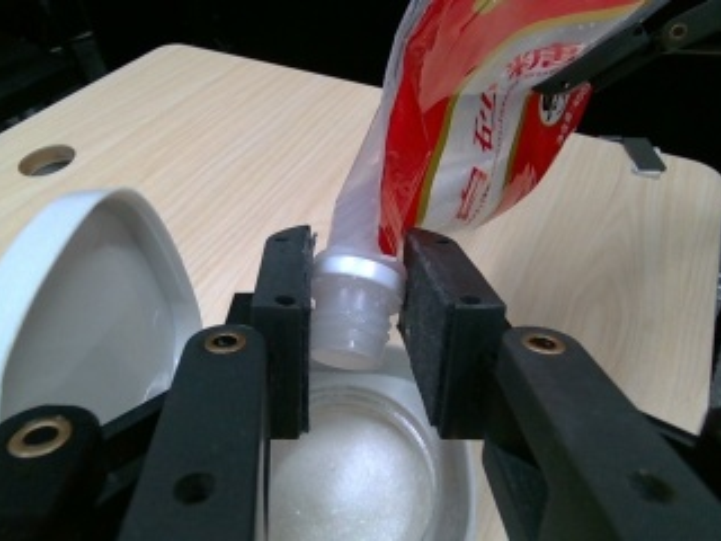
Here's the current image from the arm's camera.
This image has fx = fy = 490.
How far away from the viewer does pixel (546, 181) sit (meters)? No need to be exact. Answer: 0.40 meters
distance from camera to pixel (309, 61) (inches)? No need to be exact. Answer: 50 inches
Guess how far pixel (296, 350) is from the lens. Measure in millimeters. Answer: 83 millimeters
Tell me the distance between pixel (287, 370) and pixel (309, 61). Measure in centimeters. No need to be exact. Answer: 131 centimeters
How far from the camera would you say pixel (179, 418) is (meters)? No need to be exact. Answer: 0.06 meters
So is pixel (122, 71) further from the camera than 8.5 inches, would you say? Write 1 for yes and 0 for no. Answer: 1
